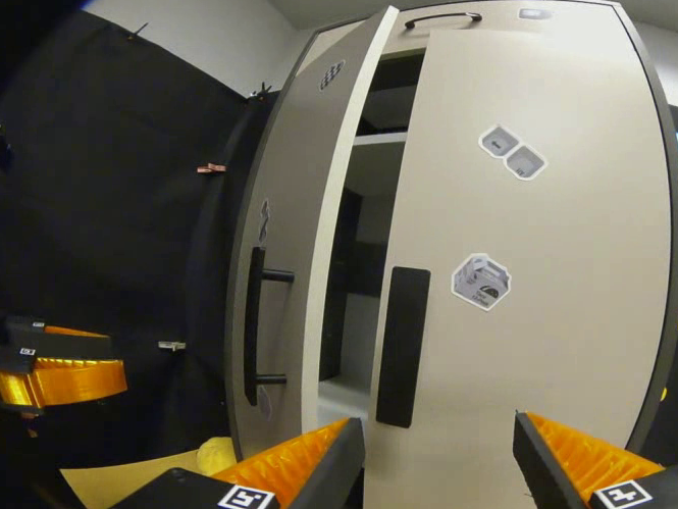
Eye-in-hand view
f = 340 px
Taking depth into account, the spot at (325, 395) and the spot at (375, 204) are seventeen inches apart.
The spot at (350, 228) sits twenty-six inches from the camera.
In this photo, of the spot at (408, 39) and the spot at (219, 151), the one closer to the camera is the spot at (408, 39).
The depth of the spot at (390, 198) is twenty-five inches.
The depth of the spot at (325, 395) is twenty inches.
The camera is separated from the spot at (375, 204) by twenty-six inches.
